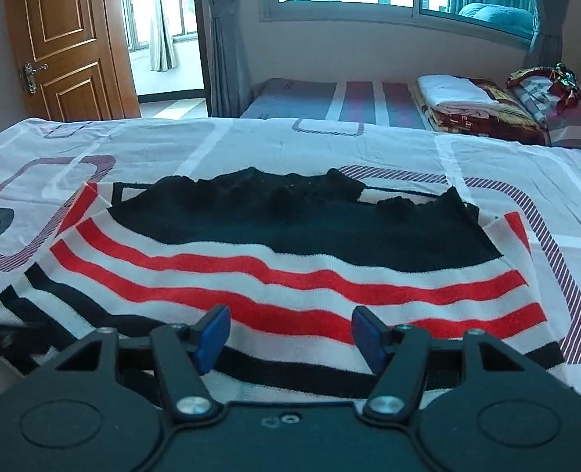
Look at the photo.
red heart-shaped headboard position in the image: Red heart-shaped headboard not visible.
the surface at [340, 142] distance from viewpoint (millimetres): 439
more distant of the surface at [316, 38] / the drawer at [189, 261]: Not in frame.
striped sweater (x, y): [300, 271]
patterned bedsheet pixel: [498, 156]
